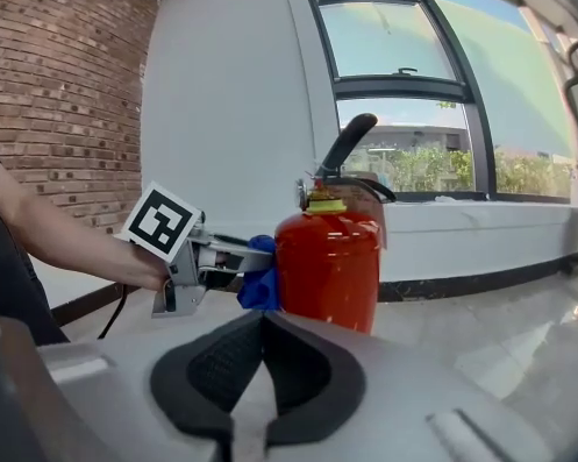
Can you tell if pixel (x=212, y=249) is closer to the camera than pixel (x=256, y=277)? Yes or no?
=> yes
What's the distance to pixel (x=194, y=219) from the camera position in cm?
=> 16.5 centimeters
Less than 10 centimeters between the lens and pixel (x=232, y=265)? Yes or no?
=> no
Estimate the distance between the camera and pixel (x=256, y=180). Use cm.
=> 71.5 centimeters
Straight-line distance, pixel (x=179, y=248) to pixel (x=256, y=277) in cm?
=> 11.0 centimeters
Depth to pixel (x=179, y=248), please. Use cm.
=> 15.9 centimeters
Tell me the distance from the viewpoint to pixel (x=141, y=270). Use cm.
=> 16.6 centimeters
